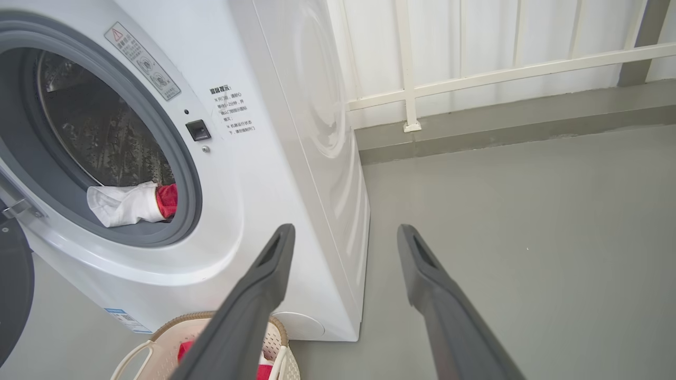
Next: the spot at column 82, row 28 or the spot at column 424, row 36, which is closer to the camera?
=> The spot at column 82, row 28.
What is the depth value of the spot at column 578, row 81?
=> Around 38.8 inches.
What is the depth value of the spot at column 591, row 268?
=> Around 19.4 inches.
